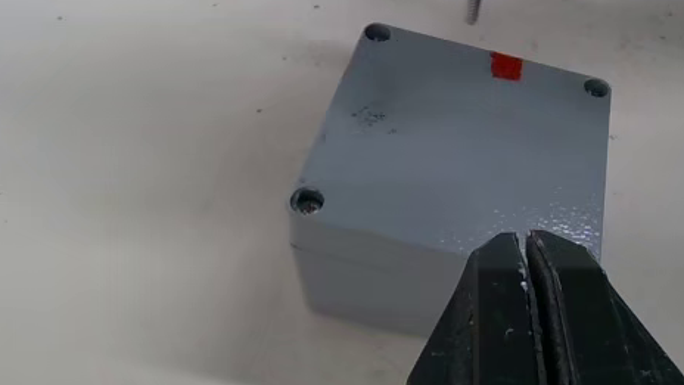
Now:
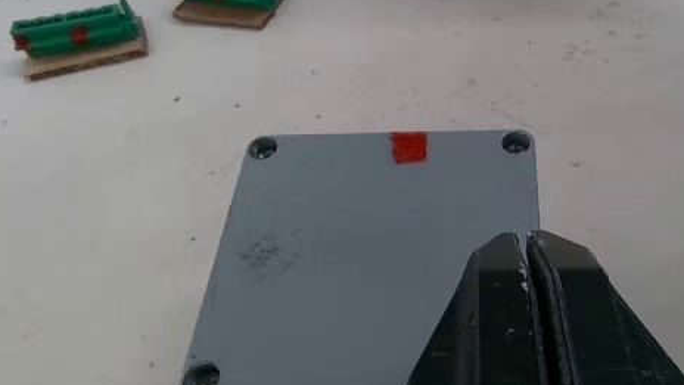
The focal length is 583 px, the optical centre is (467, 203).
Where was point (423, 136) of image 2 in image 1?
[519, 62]
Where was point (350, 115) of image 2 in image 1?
hidden
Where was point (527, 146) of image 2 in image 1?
[602, 94]
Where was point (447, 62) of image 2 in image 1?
[515, 22]
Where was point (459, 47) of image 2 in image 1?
[527, 12]
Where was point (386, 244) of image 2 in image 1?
[479, 137]
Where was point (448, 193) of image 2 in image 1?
[535, 112]
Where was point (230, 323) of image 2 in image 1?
[336, 165]
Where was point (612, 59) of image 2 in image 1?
[659, 60]
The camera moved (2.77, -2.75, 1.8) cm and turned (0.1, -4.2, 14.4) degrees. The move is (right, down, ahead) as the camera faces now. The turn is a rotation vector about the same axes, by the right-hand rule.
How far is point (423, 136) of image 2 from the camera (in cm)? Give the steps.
Match in image 1: (519, 62)
Lens distortion: small
Corrected for the turn = (519, 62) rotated by (-0.1, 4.2, -14.4) degrees = (525, 48)
Disparity in x = 525 - 423 = 102 px
Pixels from centre = 525 - 467 = 58 px
Depth = (focal length * move right - pixels from centre * move ahead) / disparity = (583 * 2.77 - 58 * 1.8) / 102 = (1614.91 - 104.4) / 102 = 1510.51 / 102 = 14.8 cm
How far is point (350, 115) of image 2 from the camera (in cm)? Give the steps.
Match in image 1: hidden, so can't triangulate
Estimated depth ~ 22.6 cm
